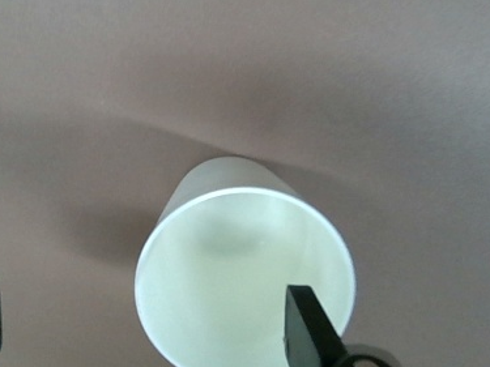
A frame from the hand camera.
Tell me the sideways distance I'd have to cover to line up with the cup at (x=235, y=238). right 4.2 cm
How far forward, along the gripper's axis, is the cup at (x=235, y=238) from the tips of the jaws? 9.6 cm
